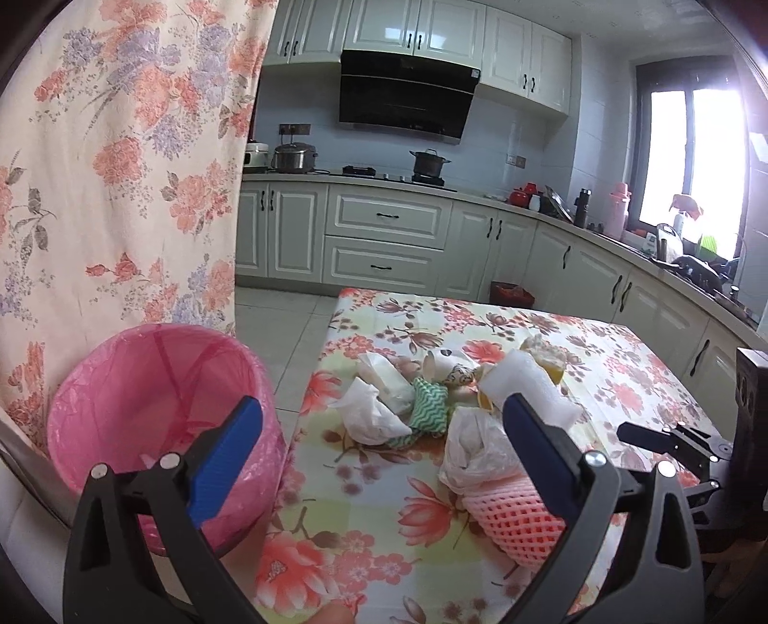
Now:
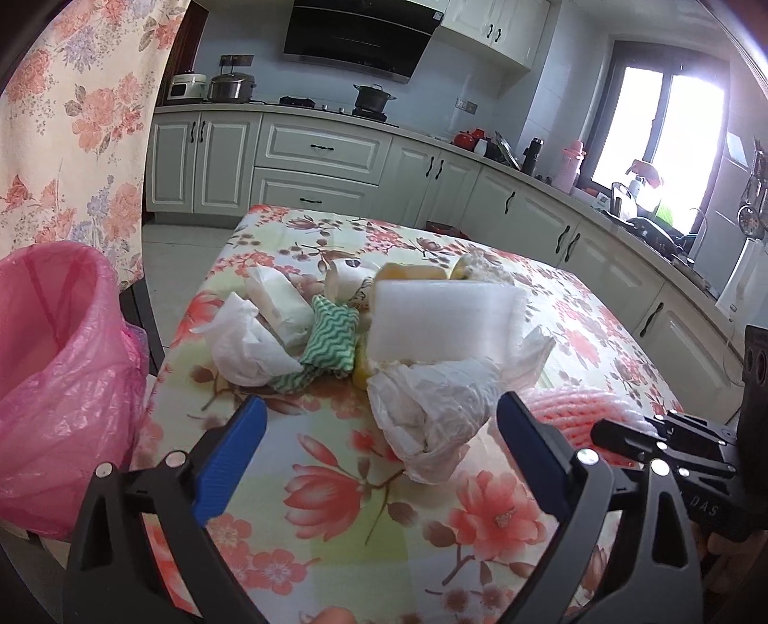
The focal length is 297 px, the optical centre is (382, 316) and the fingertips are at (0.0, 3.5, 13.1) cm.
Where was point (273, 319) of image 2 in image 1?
[384, 395]
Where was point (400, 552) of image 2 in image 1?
[475, 555]
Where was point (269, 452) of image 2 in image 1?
[386, 489]
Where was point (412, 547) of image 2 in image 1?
[484, 551]
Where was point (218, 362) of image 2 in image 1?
[349, 428]
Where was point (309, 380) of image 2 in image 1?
[414, 439]
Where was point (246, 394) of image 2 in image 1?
[368, 450]
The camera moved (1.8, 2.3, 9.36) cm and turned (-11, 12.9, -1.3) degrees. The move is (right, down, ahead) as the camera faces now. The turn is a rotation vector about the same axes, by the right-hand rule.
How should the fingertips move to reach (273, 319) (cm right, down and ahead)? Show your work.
In image 1: (384, 395)
Lens distortion: too large to triangulate
Depth ~ 24.1 cm
Right of the camera ~ -9.3 cm
Down from the camera ~ 0.3 cm
Offset = (right, down, depth) - fingertips = (-9.3, 0.3, 24.1) - (0.0, 3.5, 13.1) = (-9.3, -3.2, 11.0) cm
Between the fingers? no
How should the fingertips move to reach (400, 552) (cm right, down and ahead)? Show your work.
In image 1: (475, 555)
Lens distortion: too large to triangulate
Depth ~ 13.6 cm
Right of the camera ~ 1.1 cm
Down from the camera ~ 14.2 cm
Offset = (right, down, depth) - fingertips = (1.1, 14.2, 13.6) - (0.0, 3.5, 13.1) = (1.1, 10.7, 0.5) cm
Between the fingers? no
